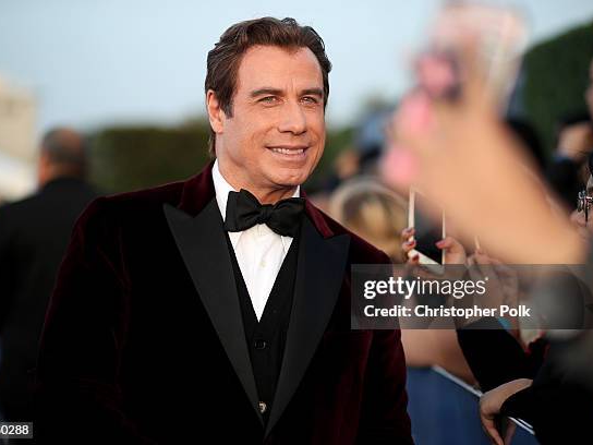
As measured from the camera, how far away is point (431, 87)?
11.4 ft

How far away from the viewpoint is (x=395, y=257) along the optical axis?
4913mm

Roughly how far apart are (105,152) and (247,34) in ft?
92.0

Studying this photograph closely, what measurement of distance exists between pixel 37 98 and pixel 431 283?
47.9m

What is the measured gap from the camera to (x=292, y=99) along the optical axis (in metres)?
2.54

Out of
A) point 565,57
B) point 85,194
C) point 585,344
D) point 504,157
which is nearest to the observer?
point 585,344

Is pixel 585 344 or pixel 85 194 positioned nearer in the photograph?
pixel 585 344

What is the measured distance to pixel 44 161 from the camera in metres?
5.55

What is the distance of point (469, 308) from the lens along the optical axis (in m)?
2.89

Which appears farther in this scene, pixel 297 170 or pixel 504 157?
pixel 504 157

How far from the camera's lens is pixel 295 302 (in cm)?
255

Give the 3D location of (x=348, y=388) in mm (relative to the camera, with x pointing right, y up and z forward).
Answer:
(137, -441, 2559)

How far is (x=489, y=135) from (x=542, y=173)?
223 centimetres

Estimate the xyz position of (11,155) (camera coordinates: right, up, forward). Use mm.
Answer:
(-15443, 3632, 52195)

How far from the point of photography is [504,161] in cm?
337

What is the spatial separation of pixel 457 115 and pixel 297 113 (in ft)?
3.34

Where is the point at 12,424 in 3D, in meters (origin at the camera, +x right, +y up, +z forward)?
(-0.81, -0.57, 2.74)

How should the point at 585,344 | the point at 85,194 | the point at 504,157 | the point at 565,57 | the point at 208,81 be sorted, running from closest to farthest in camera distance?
the point at 585,344 < the point at 208,81 < the point at 504,157 < the point at 85,194 < the point at 565,57

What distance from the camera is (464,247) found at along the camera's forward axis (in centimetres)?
298

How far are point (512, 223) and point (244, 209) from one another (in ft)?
2.91

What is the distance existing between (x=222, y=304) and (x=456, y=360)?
3.19 feet

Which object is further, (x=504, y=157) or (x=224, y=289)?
(x=504, y=157)

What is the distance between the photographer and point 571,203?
4159mm
